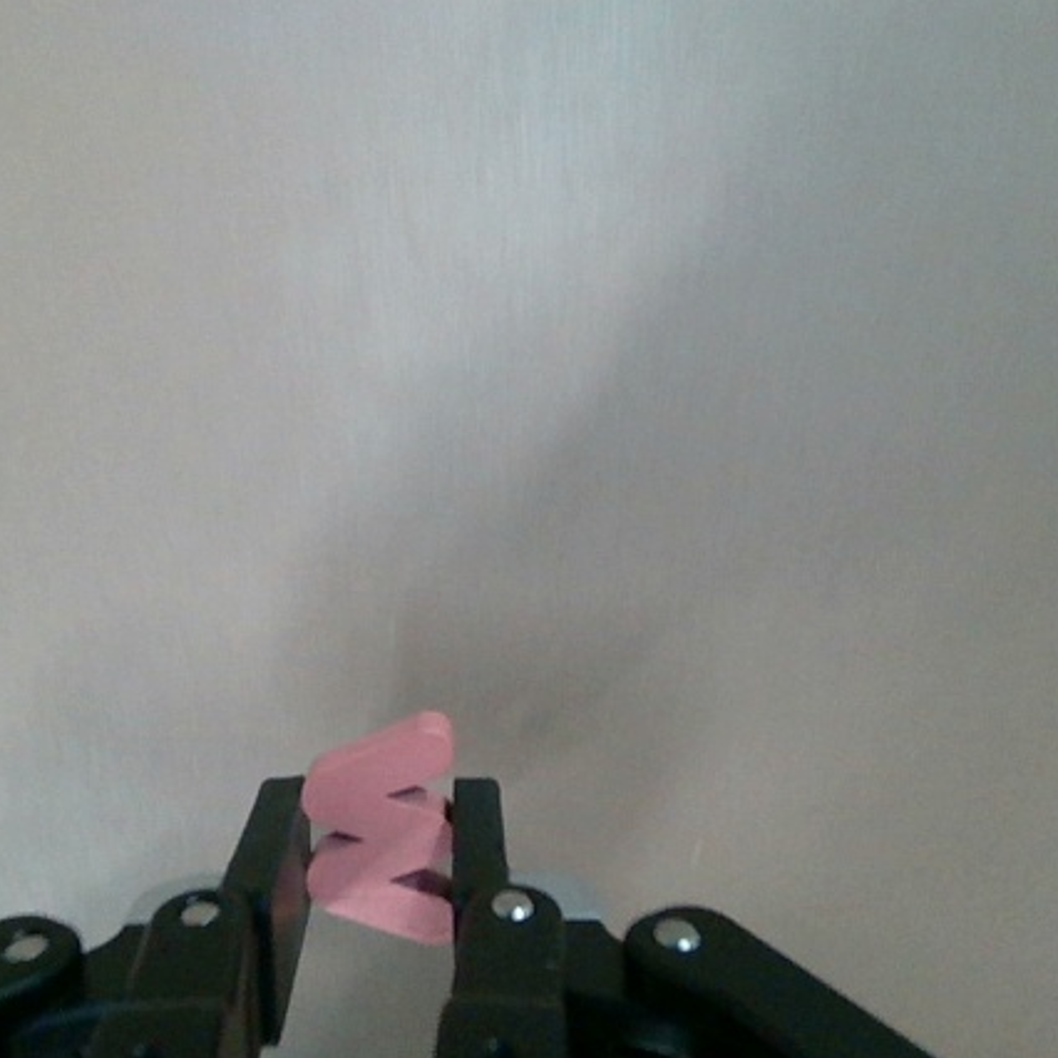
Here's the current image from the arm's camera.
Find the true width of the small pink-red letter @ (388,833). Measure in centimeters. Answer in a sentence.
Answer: The small pink-red letter @ (388,833) is roughly 2.1 cm across.
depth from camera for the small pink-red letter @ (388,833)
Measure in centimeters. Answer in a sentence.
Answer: The small pink-red letter @ (388,833) sits 14.2 cm from the camera.
